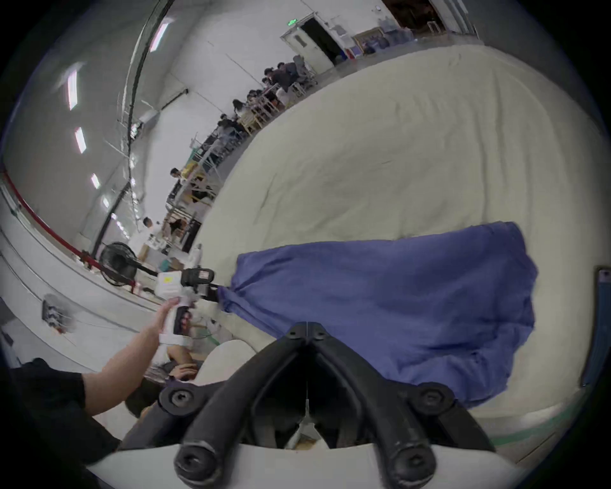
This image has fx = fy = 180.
**Question:** Give me the depth of the surface at (262, 117). [m]
**Answer:** 4.553m

**Question:** What's the distance between the surface at (389, 301) and the surface at (303, 308) (m)?
**Answer:** 0.142m

**Question:** how far away is the surface at (389, 301) from the camera in this shot
[m]
**Answer:** 0.207m

**Question:** is the surface at (303, 308) behind the surface at (292, 197) depth-wise
Yes or no?
**Answer:** No

**Question:** Which is the far one, the surface at (333, 320) or the surface at (388, 122)?
**Answer:** The surface at (388, 122)

**Question:** I'm checking: the surface at (302, 259) further than 0.2m from the camera? Yes or no?
**Answer:** Yes

